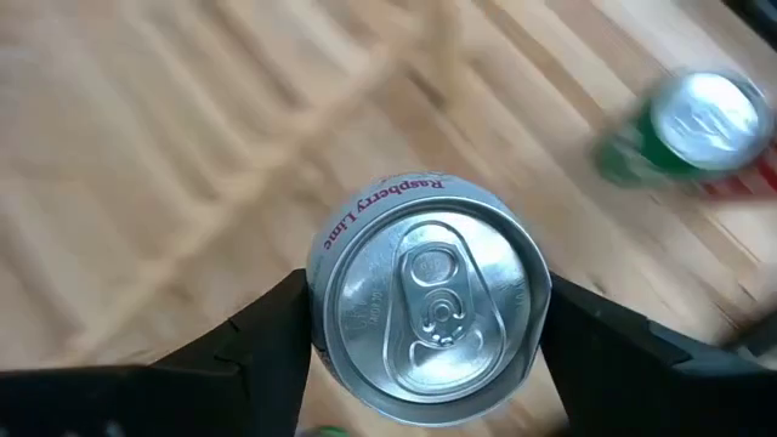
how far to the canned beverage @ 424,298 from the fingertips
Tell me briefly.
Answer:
I estimate 2.2 centimeters.
